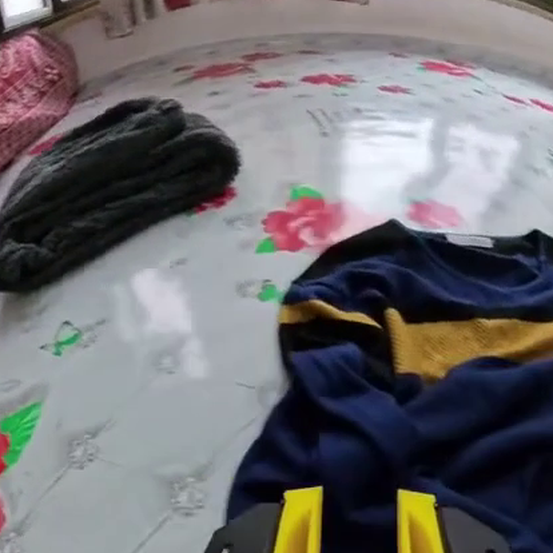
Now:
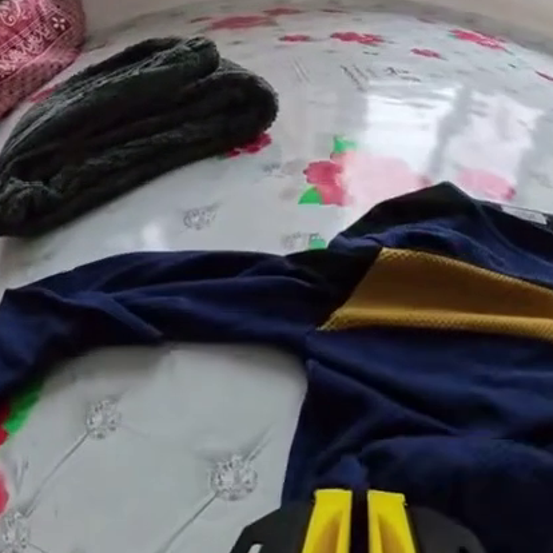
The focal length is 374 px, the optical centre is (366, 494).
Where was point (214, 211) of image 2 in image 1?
[184, 264]
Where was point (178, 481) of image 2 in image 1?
[143, 502]
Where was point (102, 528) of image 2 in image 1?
[81, 542]
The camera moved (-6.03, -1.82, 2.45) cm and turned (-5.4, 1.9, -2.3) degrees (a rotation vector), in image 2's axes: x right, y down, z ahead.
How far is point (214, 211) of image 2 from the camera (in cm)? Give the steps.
In image 1: (184, 264)
Lens distortion: too large to triangulate
Depth ~ 31.4 cm
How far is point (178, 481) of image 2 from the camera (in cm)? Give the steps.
In image 1: (143, 502)
Lens distortion: too large to triangulate
Depth ~ 25.5 cm
